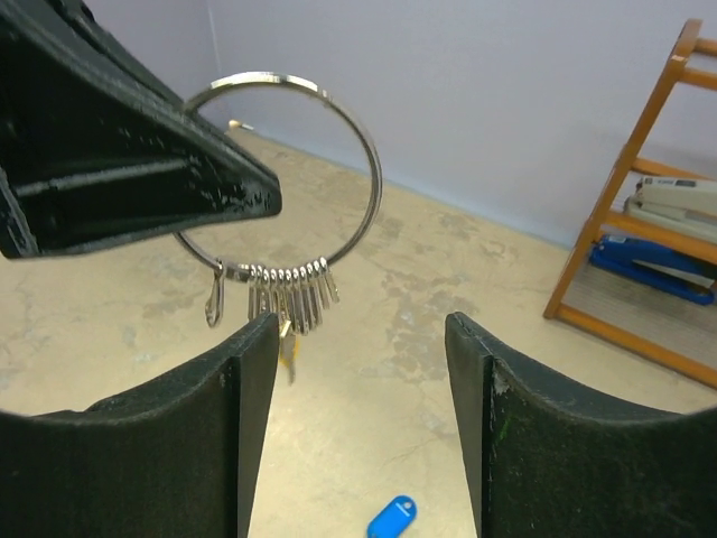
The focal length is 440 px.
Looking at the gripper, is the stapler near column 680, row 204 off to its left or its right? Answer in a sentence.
That's right.
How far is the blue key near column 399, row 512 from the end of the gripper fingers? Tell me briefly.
Approximately 28.1 cm.
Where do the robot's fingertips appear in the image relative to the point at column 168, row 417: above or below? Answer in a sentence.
The robot's fingertips appear above the point at column 168, row 417 in the image.
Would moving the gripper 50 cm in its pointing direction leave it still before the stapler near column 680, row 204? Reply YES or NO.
NO
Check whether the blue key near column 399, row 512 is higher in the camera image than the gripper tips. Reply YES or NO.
NO.
